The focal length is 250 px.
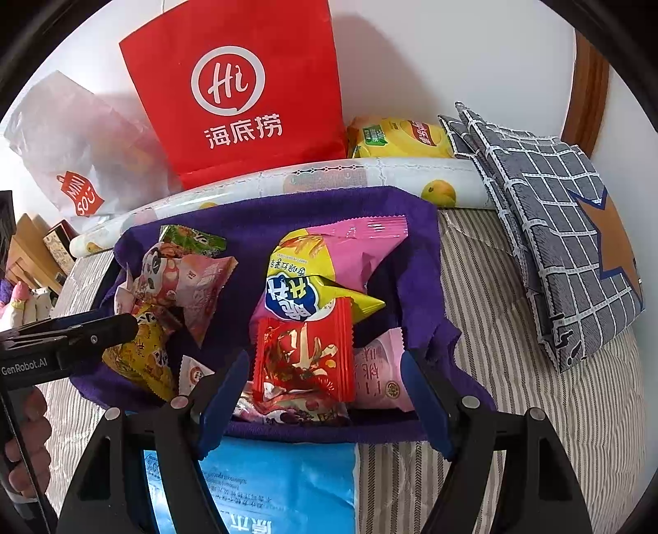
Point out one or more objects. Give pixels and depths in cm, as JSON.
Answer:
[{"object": "red candy packet", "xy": [304, 357], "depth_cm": 13.4}, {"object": "yellow chip bag", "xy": [399, 138], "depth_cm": 26.7}, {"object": "blue pack", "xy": [280, 485], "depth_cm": 8.6}]

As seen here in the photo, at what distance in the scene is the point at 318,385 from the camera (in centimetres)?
13.0

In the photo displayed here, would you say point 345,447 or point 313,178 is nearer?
point 345,447

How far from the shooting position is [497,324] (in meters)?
0.17

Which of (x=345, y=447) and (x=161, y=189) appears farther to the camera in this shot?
(x=161, y=189)

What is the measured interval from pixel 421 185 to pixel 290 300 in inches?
6.98

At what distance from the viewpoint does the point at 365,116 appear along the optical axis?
309 millimetres

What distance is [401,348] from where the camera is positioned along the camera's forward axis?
0.15 metres

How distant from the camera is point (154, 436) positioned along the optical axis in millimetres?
57

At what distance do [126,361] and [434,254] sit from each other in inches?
9.85

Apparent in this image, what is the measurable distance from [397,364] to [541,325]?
14.2cm

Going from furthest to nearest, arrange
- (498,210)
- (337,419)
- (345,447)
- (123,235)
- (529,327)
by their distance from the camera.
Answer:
(123,235), (498,210), (529,327), (337,419), (345,447)

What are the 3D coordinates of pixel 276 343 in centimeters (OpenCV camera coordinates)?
(-2.8, 3.4, 14.4)

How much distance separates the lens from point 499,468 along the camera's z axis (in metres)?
0.11

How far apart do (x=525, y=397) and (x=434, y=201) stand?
0.671 ft

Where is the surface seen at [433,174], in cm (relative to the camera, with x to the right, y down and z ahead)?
(11.2, -11.4, 22.5)

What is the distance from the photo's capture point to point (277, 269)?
150mm

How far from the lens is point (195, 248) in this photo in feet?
0.72
